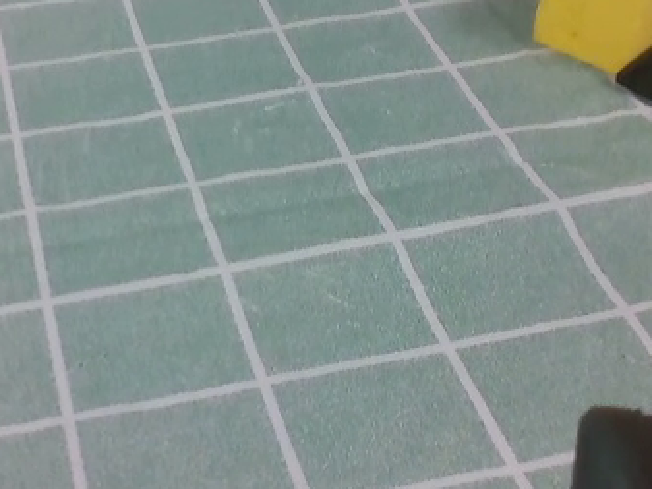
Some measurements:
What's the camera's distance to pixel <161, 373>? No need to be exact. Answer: 30 cm
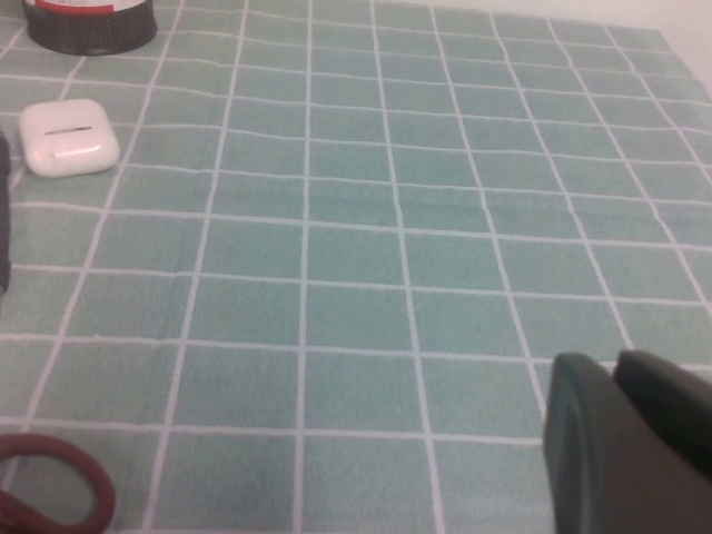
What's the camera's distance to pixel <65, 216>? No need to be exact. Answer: 37 cm
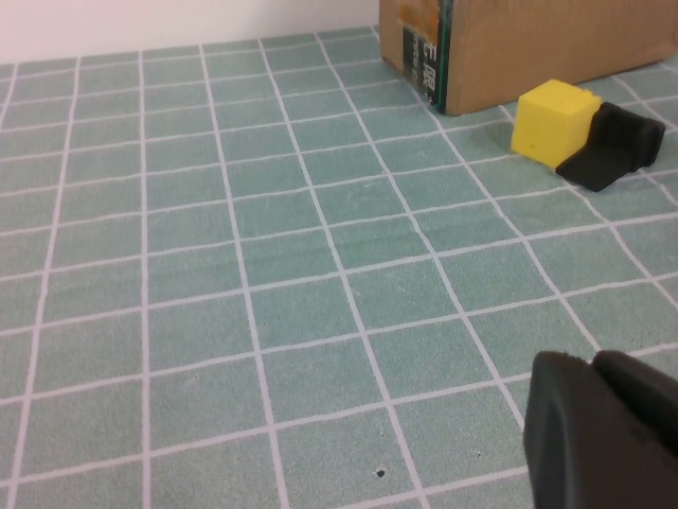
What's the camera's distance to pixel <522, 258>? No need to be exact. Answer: 33 cm
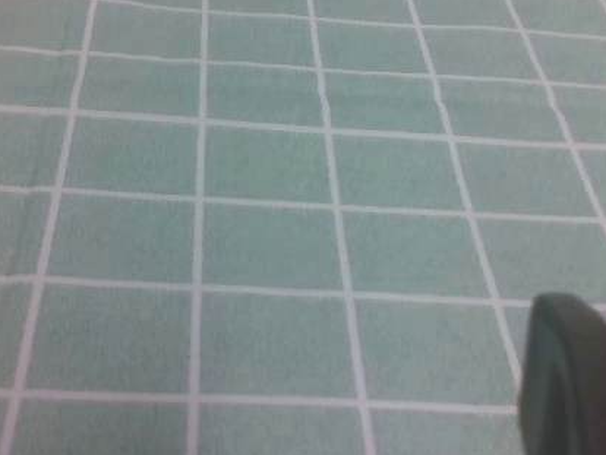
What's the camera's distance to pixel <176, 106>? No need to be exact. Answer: 39 cm
